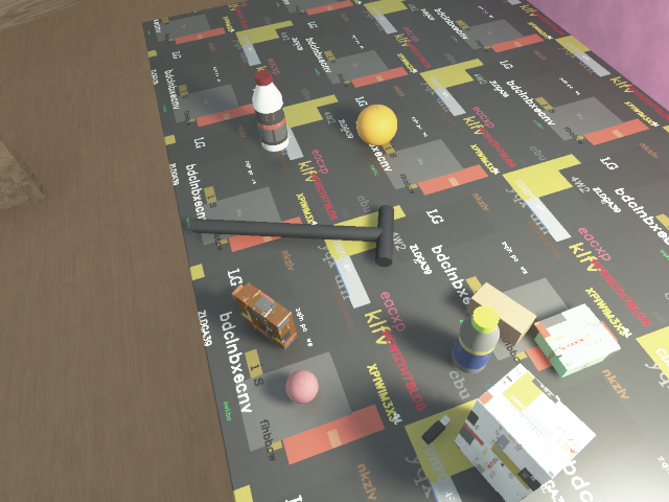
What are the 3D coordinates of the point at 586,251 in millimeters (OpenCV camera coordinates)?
(404, 1, 759)

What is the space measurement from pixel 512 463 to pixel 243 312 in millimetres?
395

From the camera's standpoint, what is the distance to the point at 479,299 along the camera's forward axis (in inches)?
26.32

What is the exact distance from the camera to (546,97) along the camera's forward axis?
1000 millimetres

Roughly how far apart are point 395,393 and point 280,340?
17.2 centimetres

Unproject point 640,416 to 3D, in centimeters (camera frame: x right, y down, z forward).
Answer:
(38.8, 21.0, 60.2)

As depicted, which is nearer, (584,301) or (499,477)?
(499,477)

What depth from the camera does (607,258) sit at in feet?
2.456

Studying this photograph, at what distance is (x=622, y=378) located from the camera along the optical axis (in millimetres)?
633

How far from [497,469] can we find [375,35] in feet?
3.361

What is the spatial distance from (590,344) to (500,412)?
0.253 metres

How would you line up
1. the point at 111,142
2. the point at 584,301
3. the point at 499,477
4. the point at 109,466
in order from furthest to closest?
the point at 111,142, the point at 109,466, the point at 584,301, the point at 499,477

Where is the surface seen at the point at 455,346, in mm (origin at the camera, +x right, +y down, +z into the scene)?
(162, 128, 636)

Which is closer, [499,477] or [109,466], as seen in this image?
[499,477]

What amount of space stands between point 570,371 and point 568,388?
0.022 meters

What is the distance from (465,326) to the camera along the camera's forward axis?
0.592m

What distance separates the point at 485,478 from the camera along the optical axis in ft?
1.859

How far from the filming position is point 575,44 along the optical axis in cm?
111.5

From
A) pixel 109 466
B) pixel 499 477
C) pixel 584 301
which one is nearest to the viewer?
pixel 499 477

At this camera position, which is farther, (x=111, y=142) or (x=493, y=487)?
(x=111, y=142)

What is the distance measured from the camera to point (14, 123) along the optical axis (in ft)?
7.920

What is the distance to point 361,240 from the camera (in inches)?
30.69

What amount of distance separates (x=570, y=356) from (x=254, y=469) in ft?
1.421
